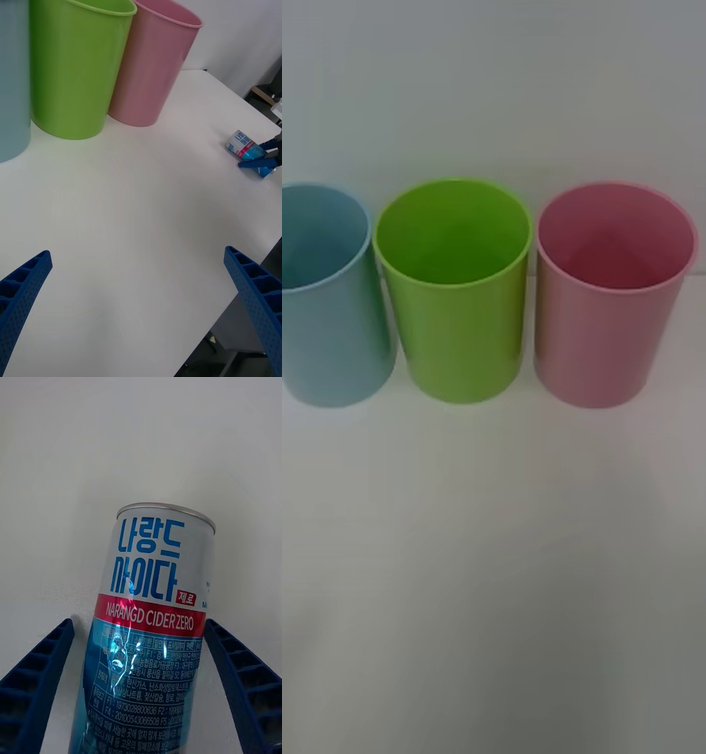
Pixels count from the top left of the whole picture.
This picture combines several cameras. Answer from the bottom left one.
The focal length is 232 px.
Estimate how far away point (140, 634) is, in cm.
9.2
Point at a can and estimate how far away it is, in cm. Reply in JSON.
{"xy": [146, 636], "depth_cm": 9.1}
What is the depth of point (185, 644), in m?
0.10
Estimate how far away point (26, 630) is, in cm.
14.1
